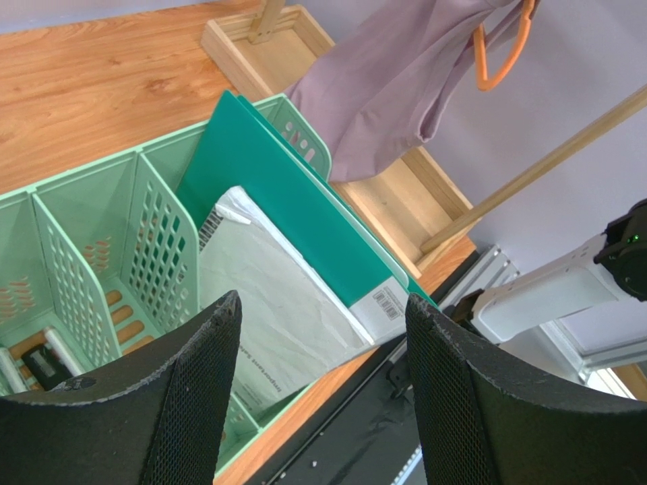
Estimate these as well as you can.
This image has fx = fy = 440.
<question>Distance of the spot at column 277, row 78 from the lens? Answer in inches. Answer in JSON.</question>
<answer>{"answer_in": 32.9}</answer>
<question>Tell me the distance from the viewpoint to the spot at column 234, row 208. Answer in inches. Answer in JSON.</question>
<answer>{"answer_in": 14.9}</answer>
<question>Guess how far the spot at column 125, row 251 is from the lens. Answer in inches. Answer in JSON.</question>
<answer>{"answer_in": 18.9}</answer>
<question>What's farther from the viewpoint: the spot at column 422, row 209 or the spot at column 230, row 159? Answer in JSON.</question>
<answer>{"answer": "spot at column 422, row 209"}</answer>
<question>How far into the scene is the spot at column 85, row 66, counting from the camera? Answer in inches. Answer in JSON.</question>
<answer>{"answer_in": 26.4}</answer>
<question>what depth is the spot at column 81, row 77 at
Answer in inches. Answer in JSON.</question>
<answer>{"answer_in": 26.0}</answer>
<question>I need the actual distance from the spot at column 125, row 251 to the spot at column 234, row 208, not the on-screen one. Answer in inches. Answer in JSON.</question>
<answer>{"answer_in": 7.1}</answer>
